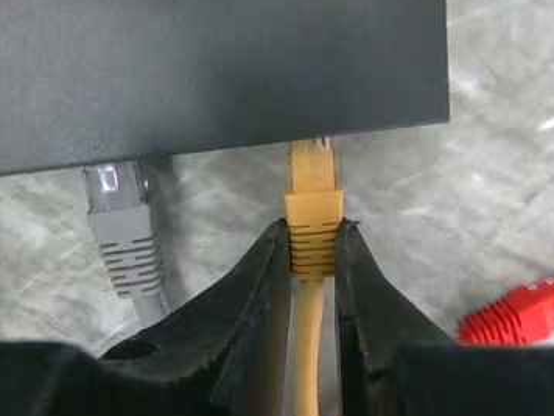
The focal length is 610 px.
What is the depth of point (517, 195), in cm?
16.4
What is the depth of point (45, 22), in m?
0.11
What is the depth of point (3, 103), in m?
0.11
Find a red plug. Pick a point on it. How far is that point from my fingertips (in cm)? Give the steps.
Where the fingertips would meet: pixel (311, 237), depth ≈ 14.9 cm
Red plug: pixel (537, 309), depth ≈ 16.0 cm
Forward = object depth - fingertip depth = 16.0 - 14.9 = 1.1 cm
Right of the fingertips ≈ 5.9 cm
Down from the fingertips ≈ 2.0 cm
Distance = sqrt(forward^2 + right^2 + down^2) = sqrt(1.1^2 + 5.9^2 + 2.0^2) = 6.3 cm
